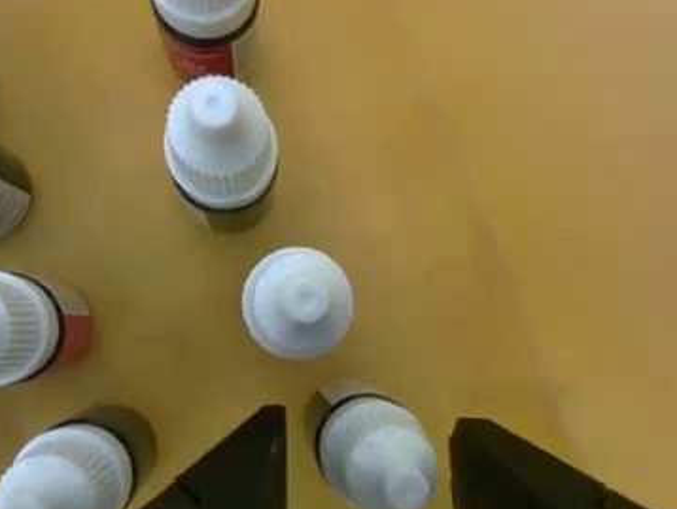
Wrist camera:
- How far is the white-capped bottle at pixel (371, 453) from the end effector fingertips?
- 22 millimetres
